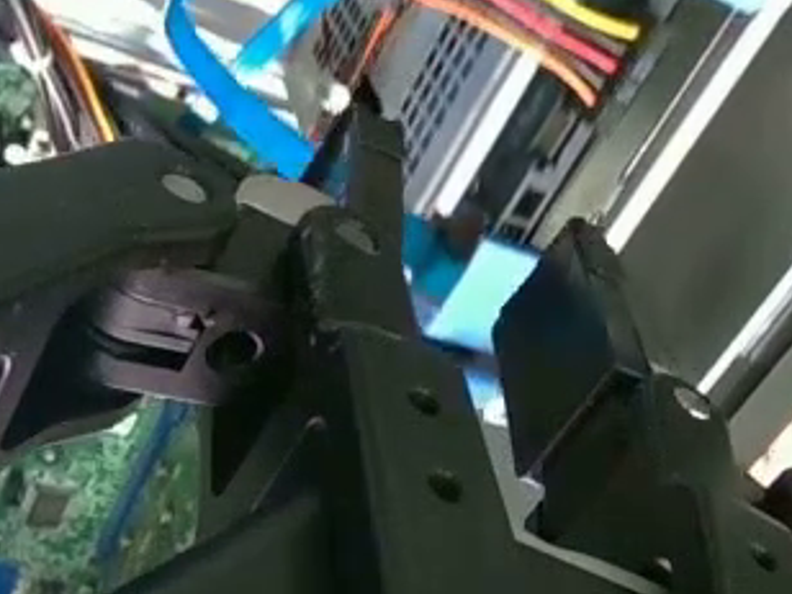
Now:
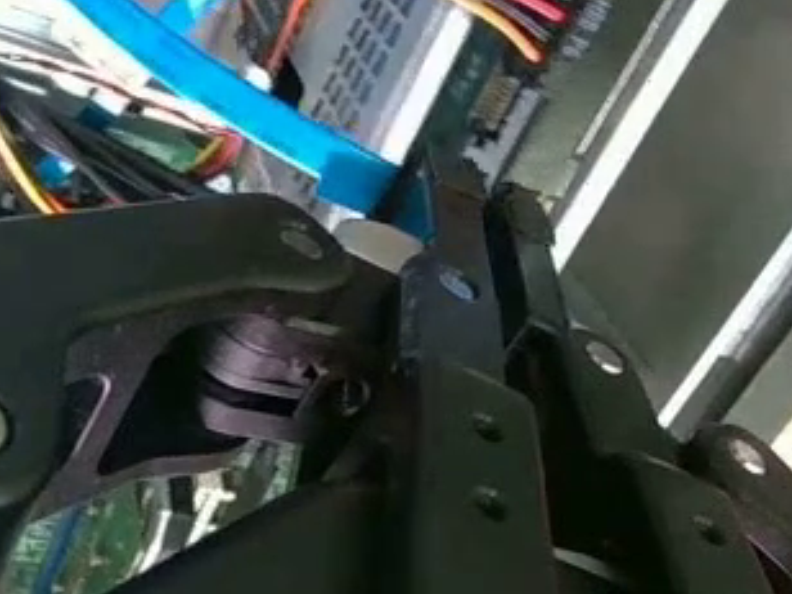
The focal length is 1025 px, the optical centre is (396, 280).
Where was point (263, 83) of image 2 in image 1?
[342, 97]
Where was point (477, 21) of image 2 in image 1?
[541, 68]
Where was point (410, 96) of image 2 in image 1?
[480, 123]
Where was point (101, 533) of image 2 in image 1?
[169, 493]
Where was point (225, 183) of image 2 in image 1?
hidden
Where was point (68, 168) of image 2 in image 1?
hidden
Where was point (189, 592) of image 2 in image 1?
on the gripper
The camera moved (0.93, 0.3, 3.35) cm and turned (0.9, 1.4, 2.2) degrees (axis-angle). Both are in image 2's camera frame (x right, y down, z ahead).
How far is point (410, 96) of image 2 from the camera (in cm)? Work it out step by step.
Same point in image 1: (480, 123)
Lens distortion: small
With the camera's turn undone = (480, 123) rotated by (-0.9, -1.4, -2.2) degrees = (449, 137)
Parallax in y = 137 - 96 = 41 px
Pixels from centre = 137 - 280 = -143 px
Depth = (focal length * move down - pixels from centre * move ahead) / parallax = (1025 * 0.3 - (-143) * 3.35) / 41 = (307.5 - (-479.05)) / 41 = 786.55 / 41 = 19.2 cm
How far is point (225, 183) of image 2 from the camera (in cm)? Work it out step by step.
Same point in image 1: hidden, so can't triangulate
Estimated depth ≈ 26.9 cm
